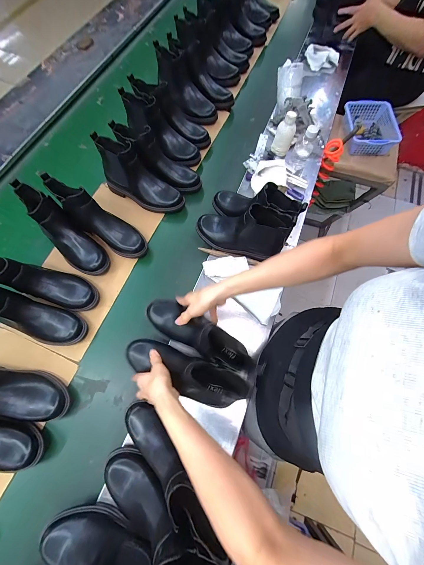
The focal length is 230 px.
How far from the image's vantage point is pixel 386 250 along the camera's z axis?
304mm

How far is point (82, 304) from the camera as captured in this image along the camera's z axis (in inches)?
24.47

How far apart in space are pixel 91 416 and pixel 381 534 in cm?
58.6

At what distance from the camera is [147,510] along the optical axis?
0.414 metres

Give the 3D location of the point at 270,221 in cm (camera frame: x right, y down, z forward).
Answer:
(13.9, -14.5, 55.7)

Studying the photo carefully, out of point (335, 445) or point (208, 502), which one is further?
point (208, 502)

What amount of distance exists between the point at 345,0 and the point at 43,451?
76.21 inches

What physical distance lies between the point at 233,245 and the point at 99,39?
1.218 meters

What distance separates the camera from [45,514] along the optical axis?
513 mm

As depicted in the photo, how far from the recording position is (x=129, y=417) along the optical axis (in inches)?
19.58

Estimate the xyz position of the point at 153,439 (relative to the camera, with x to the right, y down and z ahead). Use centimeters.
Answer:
(-11.5, 30.9, 46.2)

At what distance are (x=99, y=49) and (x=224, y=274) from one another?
4.100ft

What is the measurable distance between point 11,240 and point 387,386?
96.2cm

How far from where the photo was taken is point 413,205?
6.061ft

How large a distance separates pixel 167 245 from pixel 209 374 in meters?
0.447

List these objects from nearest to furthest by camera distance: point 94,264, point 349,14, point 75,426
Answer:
point 75,426 → point 94,264 → point 349,14

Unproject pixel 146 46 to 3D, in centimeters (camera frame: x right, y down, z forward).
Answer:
(-30.9, -111.9, 111.3)

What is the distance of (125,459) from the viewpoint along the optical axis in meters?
0.470

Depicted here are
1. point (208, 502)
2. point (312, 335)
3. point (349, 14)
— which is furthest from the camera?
point (349, 14)

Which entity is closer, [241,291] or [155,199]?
[241,291]

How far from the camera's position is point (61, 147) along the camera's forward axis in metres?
0.885

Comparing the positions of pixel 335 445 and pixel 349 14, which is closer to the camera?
pixel 335 445

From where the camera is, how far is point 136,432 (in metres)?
0.480
